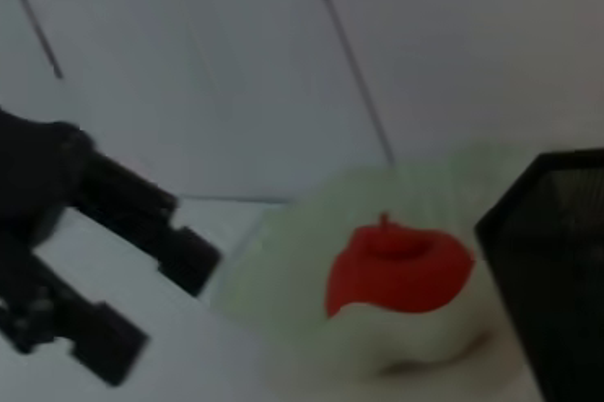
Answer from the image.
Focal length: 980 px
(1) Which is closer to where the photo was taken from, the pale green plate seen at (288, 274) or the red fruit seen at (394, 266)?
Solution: red fruit
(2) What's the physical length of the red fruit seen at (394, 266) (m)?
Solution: 0.074
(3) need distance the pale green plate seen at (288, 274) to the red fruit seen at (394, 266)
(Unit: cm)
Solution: 10.2
